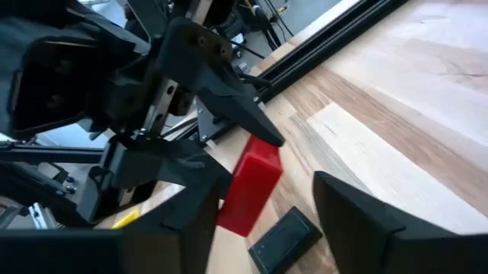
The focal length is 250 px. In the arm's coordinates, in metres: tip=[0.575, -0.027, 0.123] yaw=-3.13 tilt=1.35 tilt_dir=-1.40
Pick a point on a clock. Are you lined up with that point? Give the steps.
Clock: at (250, 185)
Going straight down, the gripper lands at: (269, 180)
Offset right in the image ≈ -0.004 m
Offset up in the image ≈ -0.006 m
Image right, in the arm's axes = (cos(yaw), sin(yaw)) = (cos(-3.13), sin(-3.13)) = (-1.000, -0.012)
Image up, in the arm's axes = (-sin(yaw), cos(yaw)) = (0.012, -1.000)
Move = offset right × image right + offset up × image up = -0.004 × (-1.000, -0.012) + (-0.006) × (0.012, -1.000) = (0.004, 0.006) m
Target = tip + move = (0.575, -0.027) + (0.004, 0.006) = (0.579, -0.021) m
Distance to move = √(0.004² + 0.006²) = 0.007 m
Lined up (within 0.02 m)? 0.007 < 0.02, so yes
